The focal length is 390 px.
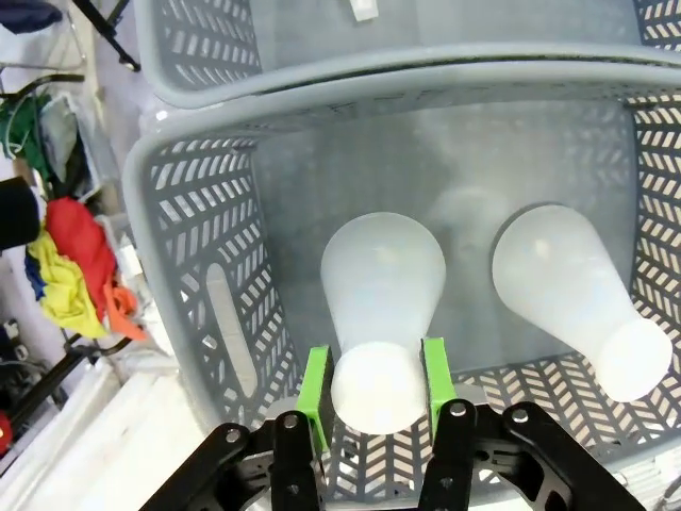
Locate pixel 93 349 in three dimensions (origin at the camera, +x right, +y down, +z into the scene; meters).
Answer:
(-1.036, 0.365, 1.343)

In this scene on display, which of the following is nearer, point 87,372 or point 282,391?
point 282,391

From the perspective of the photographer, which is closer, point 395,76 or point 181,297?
point 395,76

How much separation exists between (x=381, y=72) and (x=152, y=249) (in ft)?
0.383

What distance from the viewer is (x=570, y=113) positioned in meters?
0.219

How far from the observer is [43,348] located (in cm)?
152.7

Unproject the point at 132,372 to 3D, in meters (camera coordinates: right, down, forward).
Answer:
(-0.929, 0.487, 1.487)

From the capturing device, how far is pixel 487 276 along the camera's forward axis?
26.6 centimetres

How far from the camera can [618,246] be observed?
0.806ft

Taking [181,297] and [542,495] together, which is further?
[181,297]

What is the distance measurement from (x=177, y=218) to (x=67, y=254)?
1.302 metres

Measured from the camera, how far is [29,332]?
151.4 centimetres

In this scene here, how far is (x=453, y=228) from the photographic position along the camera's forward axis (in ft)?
0.843

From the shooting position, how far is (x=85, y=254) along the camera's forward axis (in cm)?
110.9

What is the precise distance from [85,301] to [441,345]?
1.346 m

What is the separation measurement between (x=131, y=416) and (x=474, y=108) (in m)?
1.504

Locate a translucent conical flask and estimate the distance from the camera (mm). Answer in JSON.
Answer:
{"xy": [382, 289], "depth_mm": 187}

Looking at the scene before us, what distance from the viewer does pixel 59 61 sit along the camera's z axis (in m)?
0.979
